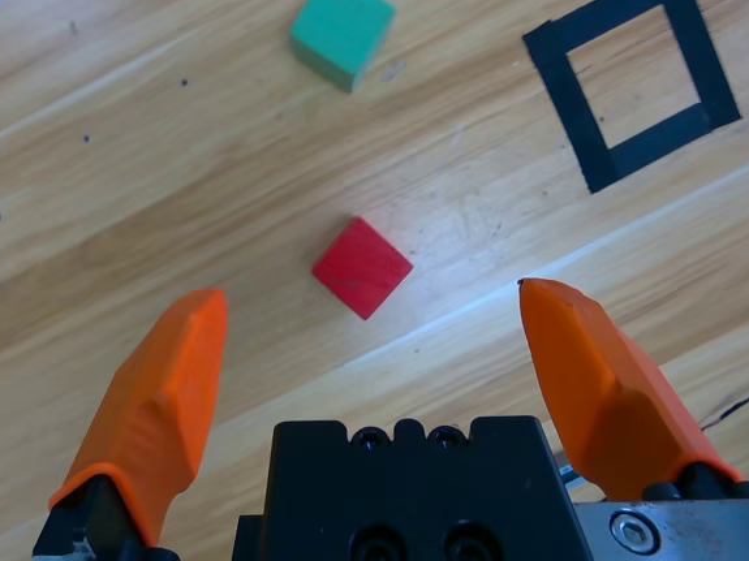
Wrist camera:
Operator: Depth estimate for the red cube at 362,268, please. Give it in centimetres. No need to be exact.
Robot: Roughly 27 centimetres
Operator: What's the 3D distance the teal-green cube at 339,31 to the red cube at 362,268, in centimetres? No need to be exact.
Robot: Roughly 12 centimetres
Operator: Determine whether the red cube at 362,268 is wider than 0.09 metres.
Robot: No
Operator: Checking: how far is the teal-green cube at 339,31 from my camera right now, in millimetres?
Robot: Roughly 258 millimetres
